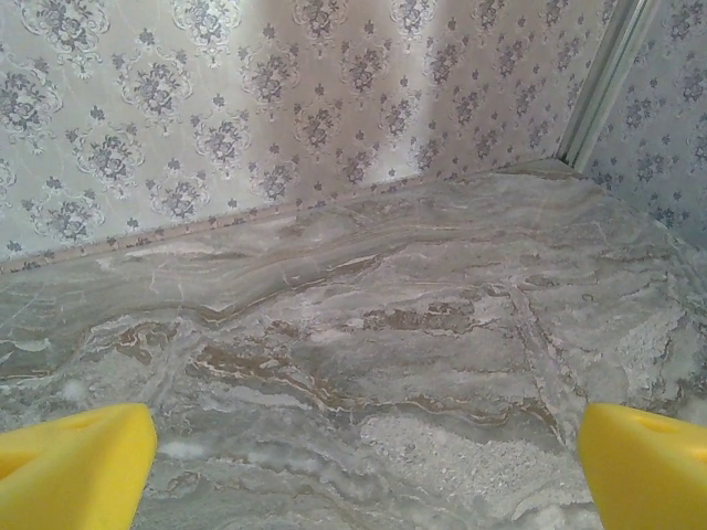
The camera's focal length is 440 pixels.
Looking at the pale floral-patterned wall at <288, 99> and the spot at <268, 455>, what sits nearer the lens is the spot at <268, 455>.
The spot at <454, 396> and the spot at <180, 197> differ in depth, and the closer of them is the spot at <454, 396>.
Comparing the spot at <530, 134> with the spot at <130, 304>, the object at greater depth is the spot at <530, 134>.
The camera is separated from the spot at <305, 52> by 46.8 cm.
